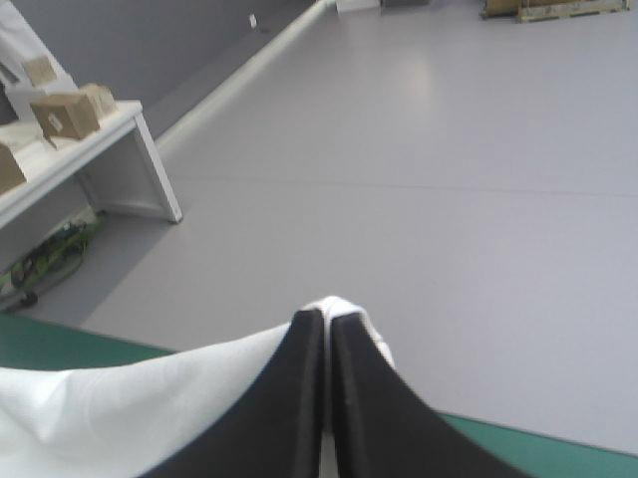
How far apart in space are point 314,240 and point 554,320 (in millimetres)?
416

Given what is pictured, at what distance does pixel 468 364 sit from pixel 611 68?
1.050m

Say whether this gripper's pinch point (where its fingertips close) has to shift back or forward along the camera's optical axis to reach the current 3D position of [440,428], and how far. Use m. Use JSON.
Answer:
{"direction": "back", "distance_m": 0.051}

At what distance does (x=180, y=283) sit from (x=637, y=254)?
2.404 feet

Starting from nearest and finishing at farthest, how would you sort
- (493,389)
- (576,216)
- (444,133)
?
(493,389)
(576,216)
(444,133)

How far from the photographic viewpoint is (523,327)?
2.143ft

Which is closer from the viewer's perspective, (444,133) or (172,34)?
(444,133)

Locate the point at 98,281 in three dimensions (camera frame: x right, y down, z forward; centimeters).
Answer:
(-42.6, 12.7, 96.1)

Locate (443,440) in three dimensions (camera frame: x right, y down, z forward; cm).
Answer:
(1.7, 3.1, 6.8)

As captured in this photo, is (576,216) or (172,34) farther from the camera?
(172,34)

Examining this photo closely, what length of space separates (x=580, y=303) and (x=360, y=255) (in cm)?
33.2

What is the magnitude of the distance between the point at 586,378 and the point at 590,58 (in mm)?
1106

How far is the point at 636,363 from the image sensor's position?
0.575 metres

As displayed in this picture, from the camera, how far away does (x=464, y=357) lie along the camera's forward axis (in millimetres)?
629

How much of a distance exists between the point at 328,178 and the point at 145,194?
41.7 cm

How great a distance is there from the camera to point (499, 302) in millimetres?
694

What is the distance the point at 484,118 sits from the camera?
1191 millimetres

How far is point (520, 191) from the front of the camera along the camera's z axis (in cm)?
90.8

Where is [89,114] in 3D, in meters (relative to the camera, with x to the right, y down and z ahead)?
(-0.391, -0.175, 0.850)

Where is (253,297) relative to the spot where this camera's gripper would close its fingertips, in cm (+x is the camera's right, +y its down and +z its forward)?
(-10.6, 10.1, 68.1)

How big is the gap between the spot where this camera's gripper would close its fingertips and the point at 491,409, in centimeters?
51.8

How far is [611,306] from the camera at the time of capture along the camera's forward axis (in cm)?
65.3

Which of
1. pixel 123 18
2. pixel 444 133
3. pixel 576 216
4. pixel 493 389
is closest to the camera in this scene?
pixel 493 389

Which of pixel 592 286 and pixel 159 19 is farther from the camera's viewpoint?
pixel 159 19

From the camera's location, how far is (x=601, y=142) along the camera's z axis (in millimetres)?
996

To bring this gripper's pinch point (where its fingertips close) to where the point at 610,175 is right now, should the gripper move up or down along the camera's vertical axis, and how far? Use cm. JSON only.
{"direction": "up", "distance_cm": 10.5}

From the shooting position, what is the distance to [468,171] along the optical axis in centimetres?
99.8
